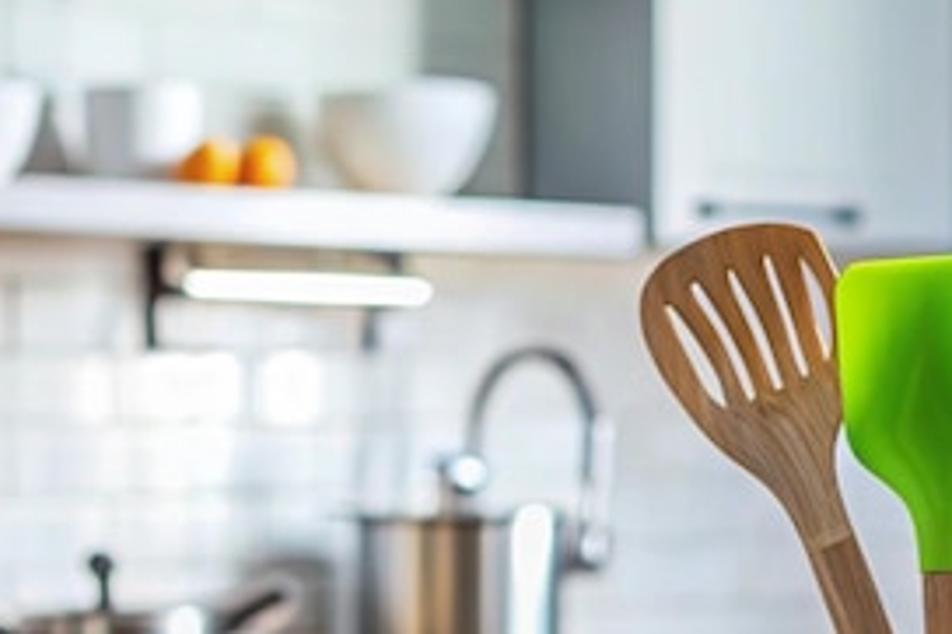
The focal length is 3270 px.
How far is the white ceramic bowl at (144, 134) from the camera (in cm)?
407.0
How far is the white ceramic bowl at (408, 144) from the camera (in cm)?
429.7
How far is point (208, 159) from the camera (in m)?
4.07
